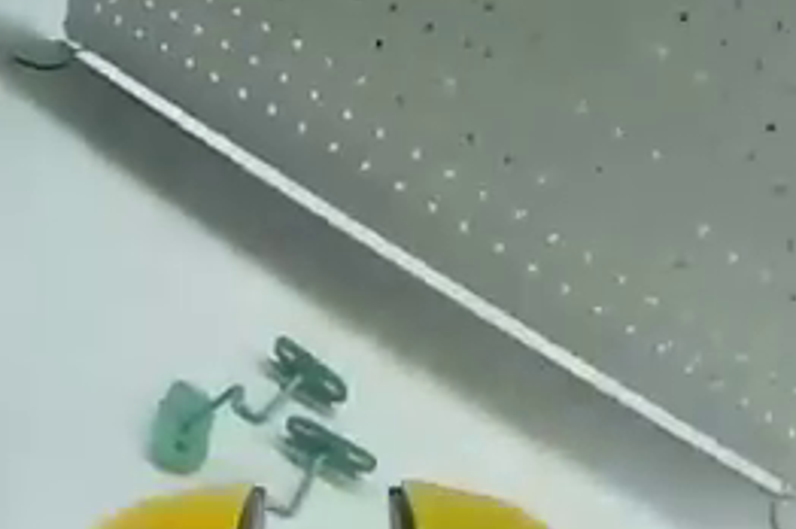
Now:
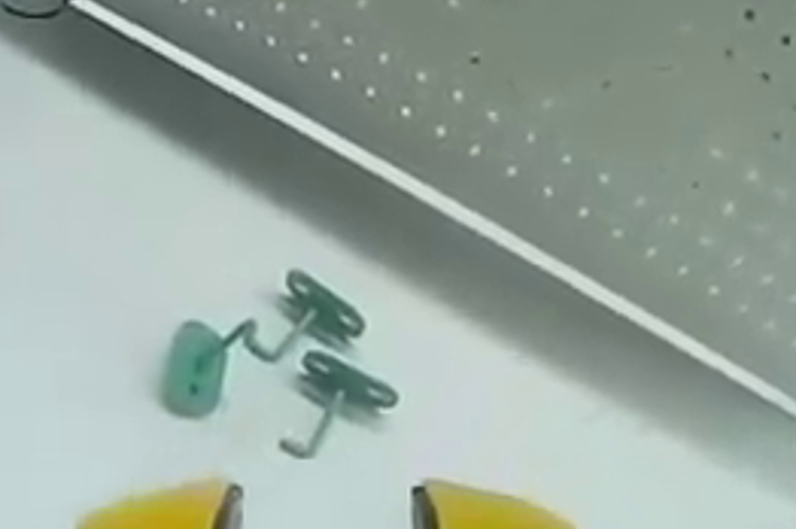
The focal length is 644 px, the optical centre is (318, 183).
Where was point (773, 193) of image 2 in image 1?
[753, 274]
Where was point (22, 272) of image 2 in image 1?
[20, 322]
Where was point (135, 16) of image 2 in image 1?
[140, 75]
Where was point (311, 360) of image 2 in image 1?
[294, 424]
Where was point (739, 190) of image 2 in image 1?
[721, 270]
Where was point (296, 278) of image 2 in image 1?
[284, 345]
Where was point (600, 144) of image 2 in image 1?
[585, 225]
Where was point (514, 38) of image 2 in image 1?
[507, 119]
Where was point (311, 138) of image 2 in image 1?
[305, 206]
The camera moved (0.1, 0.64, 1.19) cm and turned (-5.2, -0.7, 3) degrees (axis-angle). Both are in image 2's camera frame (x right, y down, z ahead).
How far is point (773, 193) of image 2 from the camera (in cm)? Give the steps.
Match in image 1: (753, 274)
Lens distortion: too large to triangulate
Depth by eye: about 30.9 cm
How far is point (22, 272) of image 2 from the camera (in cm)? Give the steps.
Match in image 1: (20, 322)
Lens distortion: too large to triangulate
Depth by eye: about 26.9 cm
